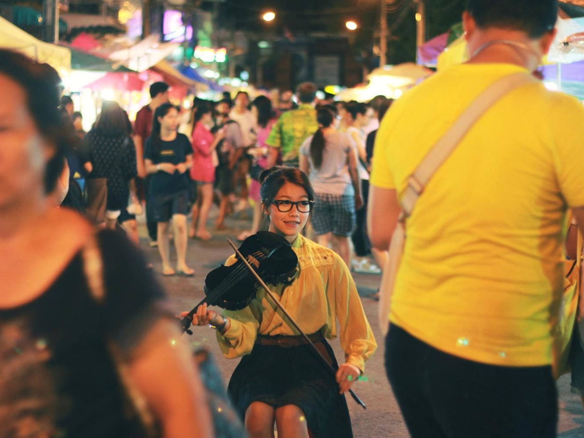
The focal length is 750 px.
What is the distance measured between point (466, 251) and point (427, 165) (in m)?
0.26

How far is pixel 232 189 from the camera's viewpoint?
44.3ft

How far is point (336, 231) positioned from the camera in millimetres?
8378

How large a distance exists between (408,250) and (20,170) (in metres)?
1.18

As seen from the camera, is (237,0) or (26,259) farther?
(237,0)

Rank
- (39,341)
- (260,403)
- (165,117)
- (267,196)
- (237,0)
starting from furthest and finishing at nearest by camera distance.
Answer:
(237,0) → (165,117) → (267,196) → (260,403) → (39,341)

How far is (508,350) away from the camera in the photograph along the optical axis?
205cm

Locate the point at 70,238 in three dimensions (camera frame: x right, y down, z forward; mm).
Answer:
(-456, 41, 1550)

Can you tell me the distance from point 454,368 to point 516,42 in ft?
3.06

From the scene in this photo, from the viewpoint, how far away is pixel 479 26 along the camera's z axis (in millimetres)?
2186

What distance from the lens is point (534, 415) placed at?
2105 mm

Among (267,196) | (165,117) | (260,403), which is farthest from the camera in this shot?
(165,117)

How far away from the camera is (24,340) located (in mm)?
1478

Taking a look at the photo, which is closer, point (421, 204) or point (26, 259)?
point (26, 259)

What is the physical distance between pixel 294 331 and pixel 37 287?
7.35 feet

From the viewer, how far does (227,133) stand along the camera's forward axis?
1315cm

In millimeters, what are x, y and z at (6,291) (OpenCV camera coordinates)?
(-575, 146, 1515)

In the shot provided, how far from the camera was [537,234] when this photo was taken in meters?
2.06

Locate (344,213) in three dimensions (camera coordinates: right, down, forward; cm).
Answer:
(58, -6, 831)

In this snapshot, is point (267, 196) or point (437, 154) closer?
point (437, 154)

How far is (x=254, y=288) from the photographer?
359 centimetres

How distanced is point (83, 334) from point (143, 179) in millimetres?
8591

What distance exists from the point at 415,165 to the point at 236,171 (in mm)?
11515
